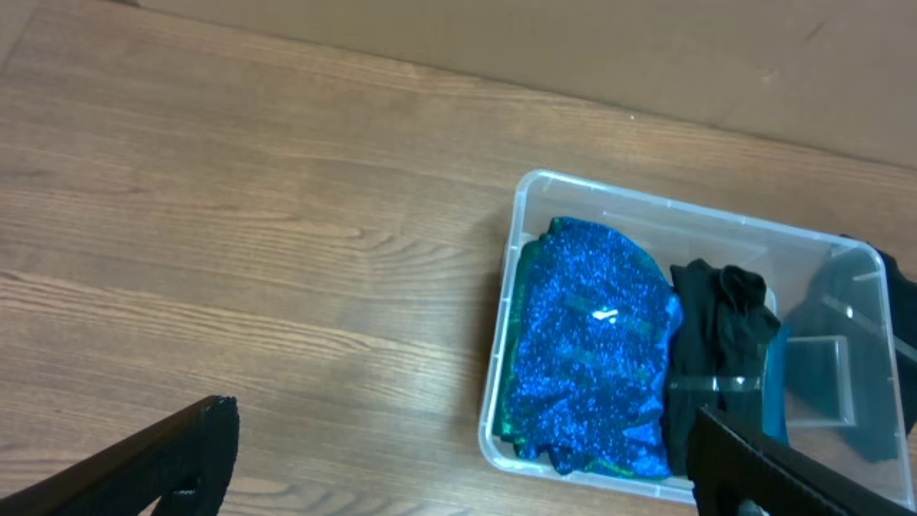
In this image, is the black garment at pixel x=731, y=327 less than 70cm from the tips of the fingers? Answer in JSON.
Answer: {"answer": true}
